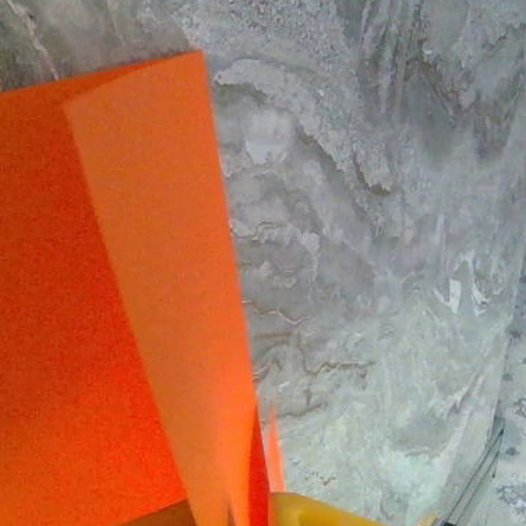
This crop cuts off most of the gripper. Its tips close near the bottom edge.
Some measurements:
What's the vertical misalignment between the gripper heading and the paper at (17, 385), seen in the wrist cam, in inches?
up 0.7
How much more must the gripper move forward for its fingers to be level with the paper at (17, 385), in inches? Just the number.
0.6
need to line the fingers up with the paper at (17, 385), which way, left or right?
left
